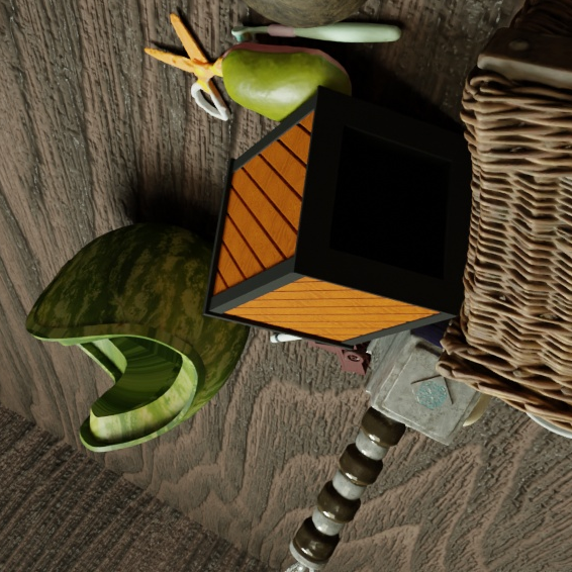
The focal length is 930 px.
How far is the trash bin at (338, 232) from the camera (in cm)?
73.2
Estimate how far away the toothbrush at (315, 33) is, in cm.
69.6
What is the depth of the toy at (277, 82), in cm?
72.5
